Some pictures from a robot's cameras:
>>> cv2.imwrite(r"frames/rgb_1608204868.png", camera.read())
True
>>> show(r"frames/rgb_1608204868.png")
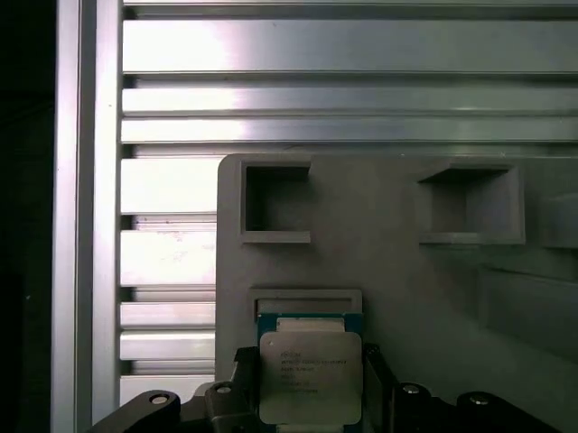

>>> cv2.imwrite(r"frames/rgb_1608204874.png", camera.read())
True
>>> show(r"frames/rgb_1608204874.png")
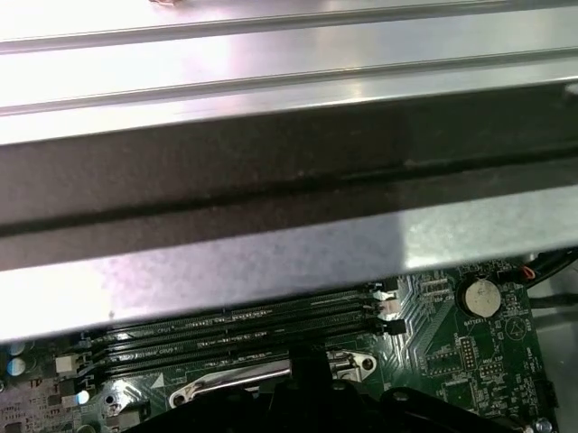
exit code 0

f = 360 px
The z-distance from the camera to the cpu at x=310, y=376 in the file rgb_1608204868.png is 5.7 in.
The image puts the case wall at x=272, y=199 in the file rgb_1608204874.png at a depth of 1.4 in.
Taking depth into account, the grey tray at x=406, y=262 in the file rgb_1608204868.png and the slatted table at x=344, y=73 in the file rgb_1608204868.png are 4.4 in apart.
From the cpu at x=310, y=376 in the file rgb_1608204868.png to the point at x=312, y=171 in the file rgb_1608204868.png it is 4.0 in.
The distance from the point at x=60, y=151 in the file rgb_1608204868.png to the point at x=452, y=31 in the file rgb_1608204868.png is 9.1 in.
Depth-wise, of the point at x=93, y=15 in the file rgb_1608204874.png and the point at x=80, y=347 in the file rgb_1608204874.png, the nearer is the point at x=80, y=347 in the file rgb_1608204874.png.
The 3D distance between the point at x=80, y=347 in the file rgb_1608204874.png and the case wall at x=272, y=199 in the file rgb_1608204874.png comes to 6.4 in.
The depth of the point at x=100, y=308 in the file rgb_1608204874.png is 1.3 in.
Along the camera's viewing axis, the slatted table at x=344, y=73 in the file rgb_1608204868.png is 8.0 in out.
